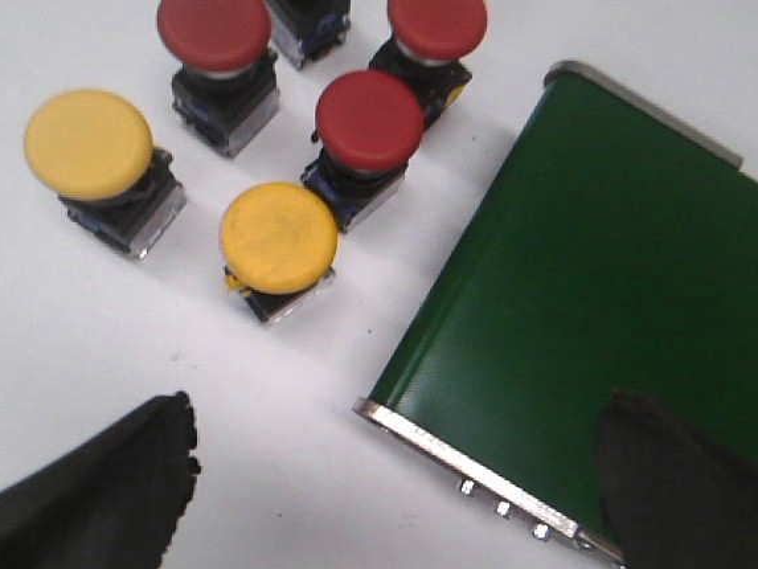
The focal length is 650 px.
Input: in this photo, which way does the red button at (369, 122) have to slide to end up at the yellow button at (87, 138): right or left?
Output: left
Input: Can you tell me if the red button at (369, 122) is narrow enough for a gripper that opens to 9 centimetres?
Output: yep
